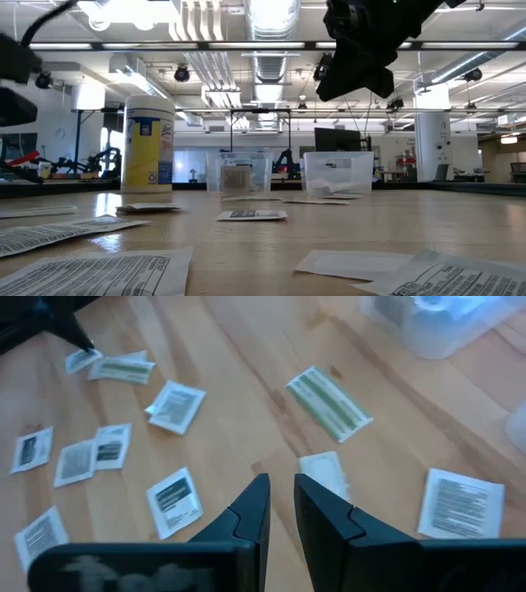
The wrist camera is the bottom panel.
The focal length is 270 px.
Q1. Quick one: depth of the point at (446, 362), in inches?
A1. Depth: 10.2 inches.

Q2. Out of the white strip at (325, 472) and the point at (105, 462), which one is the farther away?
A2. The point at (105, 462) is deeper.

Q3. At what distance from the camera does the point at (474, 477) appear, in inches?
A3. It's roughly 8.4 inches from the lens.

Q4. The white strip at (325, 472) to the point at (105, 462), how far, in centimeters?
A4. Roughly 24.5 centimeters in a straight line.

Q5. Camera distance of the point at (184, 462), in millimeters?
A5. Maybe 283 millimeters.

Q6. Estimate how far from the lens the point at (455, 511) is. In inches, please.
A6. Estimated at 8.2 inches.

